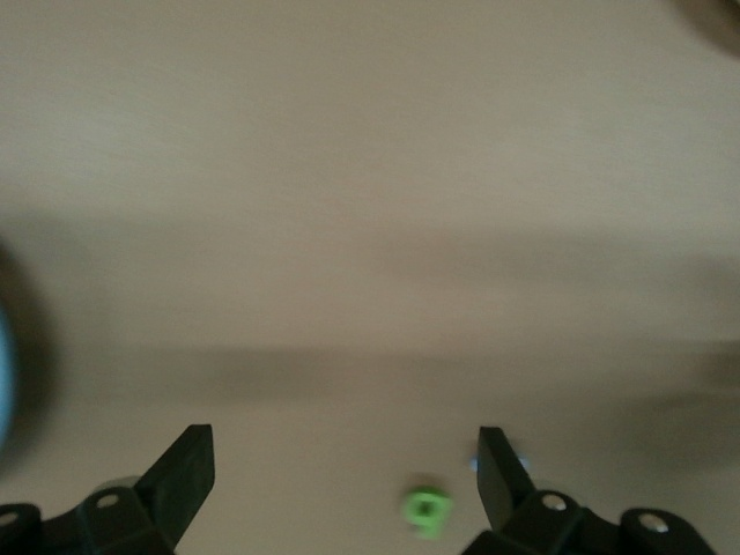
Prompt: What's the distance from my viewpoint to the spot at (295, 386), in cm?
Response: Somewhere near 27.1 cm.

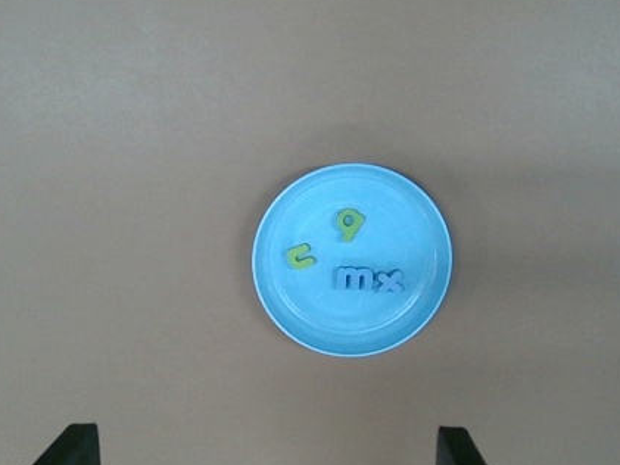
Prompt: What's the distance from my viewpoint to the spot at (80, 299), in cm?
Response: Somewhere near 60.4 cm.

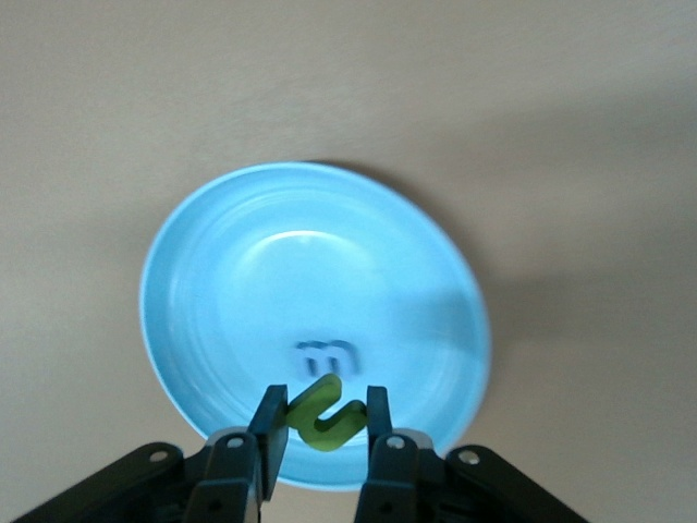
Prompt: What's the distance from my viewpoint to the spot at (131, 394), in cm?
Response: Somewhere near 30.7 cm.

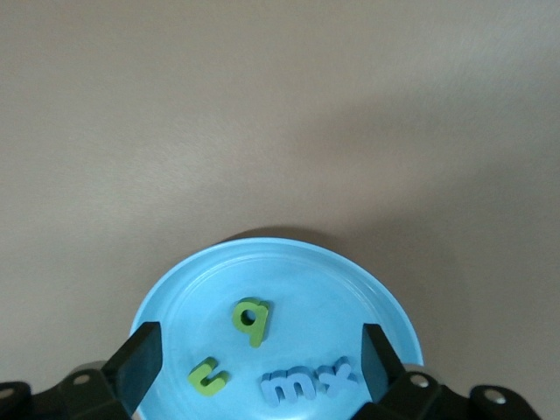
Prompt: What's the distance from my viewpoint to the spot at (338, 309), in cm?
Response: Somewhere near 23.5 cm.

